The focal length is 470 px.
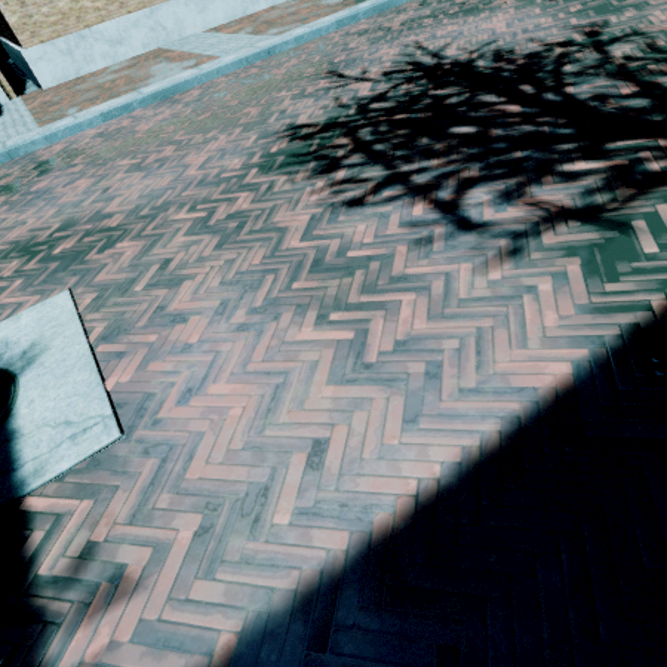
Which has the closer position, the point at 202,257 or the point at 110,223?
the point at 202,257

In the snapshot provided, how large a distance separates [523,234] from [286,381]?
182 cm

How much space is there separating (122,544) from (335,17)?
441 inches

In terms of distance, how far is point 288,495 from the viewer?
206 centimetres

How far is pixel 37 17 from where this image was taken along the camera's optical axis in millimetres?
12118

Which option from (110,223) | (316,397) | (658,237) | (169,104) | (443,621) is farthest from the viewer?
(169,104)

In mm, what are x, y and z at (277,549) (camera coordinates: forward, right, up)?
(1890, -221, -873)

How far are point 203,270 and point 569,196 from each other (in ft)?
8.98

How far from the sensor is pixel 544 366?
2236mm

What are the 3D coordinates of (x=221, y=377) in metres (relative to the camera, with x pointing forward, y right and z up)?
(2.76, -0.64, -0.26)

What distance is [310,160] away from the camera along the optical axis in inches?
195

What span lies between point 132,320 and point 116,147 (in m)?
4.86

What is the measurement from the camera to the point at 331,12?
434 inches

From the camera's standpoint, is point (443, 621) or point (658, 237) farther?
point (658, 237)

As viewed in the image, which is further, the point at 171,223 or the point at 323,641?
the point at 171,223

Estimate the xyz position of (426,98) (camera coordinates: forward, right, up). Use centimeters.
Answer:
(553, 108, 269)

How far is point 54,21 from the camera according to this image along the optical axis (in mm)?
12305

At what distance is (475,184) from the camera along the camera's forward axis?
12.3 ft

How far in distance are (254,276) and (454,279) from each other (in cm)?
146

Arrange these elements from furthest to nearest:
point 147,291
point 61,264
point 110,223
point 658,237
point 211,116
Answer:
point 211,116, point 110,223, point 61,264, point 147,291, point 658,237

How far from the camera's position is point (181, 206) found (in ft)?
15.9

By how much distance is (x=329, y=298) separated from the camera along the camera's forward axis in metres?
3.08

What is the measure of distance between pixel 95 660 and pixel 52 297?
3.10 metres
